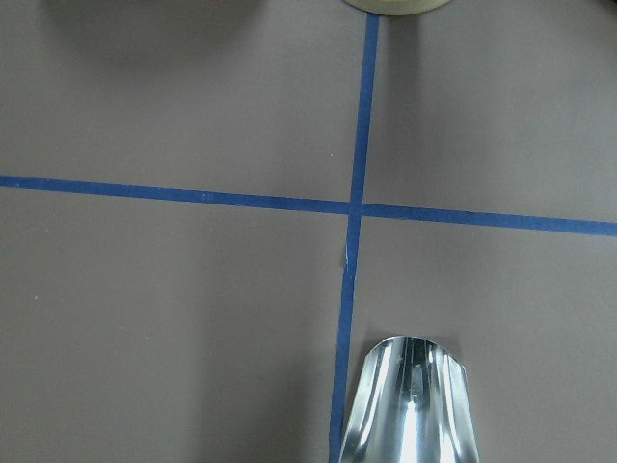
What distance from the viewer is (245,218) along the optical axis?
1.176 ft

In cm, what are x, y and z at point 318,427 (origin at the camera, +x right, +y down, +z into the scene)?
(0.7, 15.2, 34.3)

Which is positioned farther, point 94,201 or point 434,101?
point 94,201

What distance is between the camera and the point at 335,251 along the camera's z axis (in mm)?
350

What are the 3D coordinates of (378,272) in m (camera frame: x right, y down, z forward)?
(0.053, 0.033, 0.345)

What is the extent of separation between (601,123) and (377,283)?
0.680 feet

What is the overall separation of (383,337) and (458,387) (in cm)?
6.3

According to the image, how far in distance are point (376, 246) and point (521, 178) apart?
0.396ft

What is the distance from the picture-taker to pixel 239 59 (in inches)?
14.44

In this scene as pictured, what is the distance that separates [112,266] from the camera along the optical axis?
14.44 inches

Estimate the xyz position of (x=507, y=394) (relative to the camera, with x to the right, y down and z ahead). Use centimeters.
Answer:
(14.7, 12.2, 33.1)

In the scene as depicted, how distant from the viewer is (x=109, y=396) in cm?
36.0

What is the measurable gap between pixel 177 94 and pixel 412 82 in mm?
191

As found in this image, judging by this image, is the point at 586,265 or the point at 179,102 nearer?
the point at 586,265

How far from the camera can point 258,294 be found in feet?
1.160

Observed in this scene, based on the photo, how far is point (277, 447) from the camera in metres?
0.345

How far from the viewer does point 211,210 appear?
0.361m

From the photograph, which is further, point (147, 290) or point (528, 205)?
point (147, 290)

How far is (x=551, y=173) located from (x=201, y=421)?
33.1cm

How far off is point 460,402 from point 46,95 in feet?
1.363

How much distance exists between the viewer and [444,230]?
34.2cm
